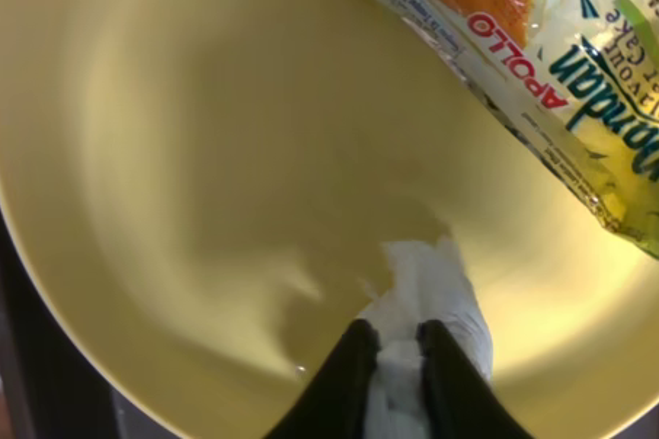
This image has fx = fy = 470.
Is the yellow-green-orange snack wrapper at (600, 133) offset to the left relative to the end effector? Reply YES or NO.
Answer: NO
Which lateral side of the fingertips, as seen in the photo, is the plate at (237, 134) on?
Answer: Left
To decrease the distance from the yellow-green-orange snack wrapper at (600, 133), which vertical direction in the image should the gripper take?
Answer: Up
